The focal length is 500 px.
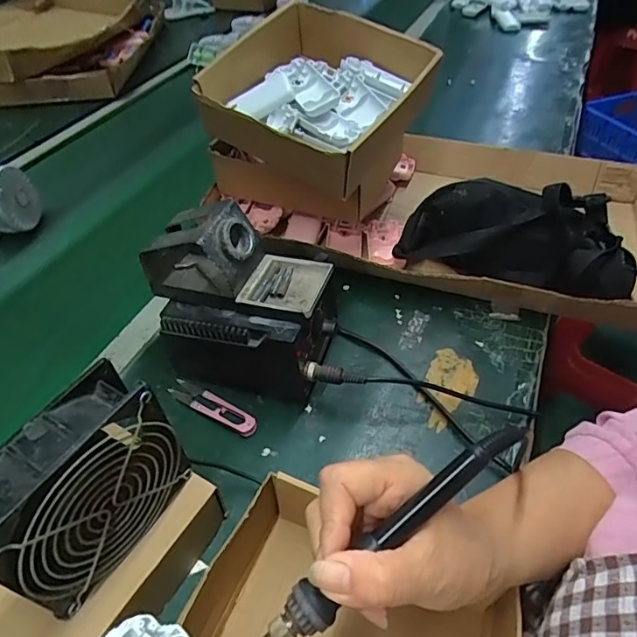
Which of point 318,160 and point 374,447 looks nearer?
point 374,447

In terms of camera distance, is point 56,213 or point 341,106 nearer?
point 341,106

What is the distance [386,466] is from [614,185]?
63.8 centimetres

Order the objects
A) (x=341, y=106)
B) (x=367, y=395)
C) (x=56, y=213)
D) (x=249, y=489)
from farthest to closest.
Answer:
(x=56, y=213), (x=341, y=106), (x=367, y=395), (x=249, y=489)

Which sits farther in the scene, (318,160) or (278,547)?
(318,160)

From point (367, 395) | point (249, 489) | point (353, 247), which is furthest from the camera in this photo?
point (353, 247)

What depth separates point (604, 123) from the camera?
1.69m

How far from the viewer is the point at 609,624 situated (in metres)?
0.24

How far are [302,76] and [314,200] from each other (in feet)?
0.50

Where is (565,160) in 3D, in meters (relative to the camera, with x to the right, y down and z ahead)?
(0.346, -0.221, 0.694)

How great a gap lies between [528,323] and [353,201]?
243mm

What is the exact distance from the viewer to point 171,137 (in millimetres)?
885

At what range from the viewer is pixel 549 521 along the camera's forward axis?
301 mm

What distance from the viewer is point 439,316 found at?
56.6 centimetres

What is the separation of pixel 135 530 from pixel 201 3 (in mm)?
1678

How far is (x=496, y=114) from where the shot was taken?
0.93 metres

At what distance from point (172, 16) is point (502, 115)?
1.15 metres

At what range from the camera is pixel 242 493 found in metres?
0.43

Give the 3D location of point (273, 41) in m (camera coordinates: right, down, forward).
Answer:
(-0.058, -0.355, 0.636)

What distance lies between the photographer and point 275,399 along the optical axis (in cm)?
48.9

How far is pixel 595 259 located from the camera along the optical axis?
1.661ft

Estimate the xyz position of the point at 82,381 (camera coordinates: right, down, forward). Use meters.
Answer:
(-0.144, 0.039, 0.304)

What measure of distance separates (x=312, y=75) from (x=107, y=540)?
539 millimetres
